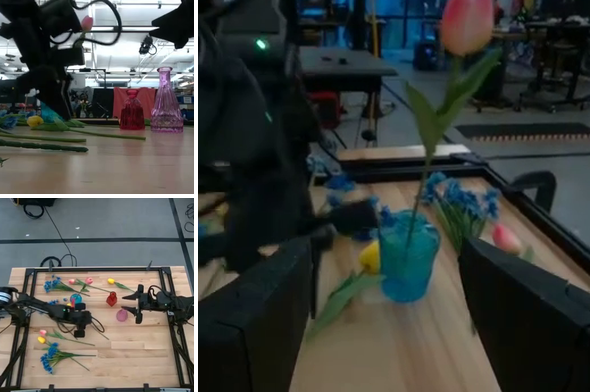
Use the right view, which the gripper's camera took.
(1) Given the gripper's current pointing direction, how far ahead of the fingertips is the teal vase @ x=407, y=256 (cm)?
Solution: 24.9 centimeters
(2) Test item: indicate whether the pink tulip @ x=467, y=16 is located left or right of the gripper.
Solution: right
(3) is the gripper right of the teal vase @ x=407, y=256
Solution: no
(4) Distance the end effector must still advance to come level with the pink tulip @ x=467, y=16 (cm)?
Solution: 15.1 centimeters
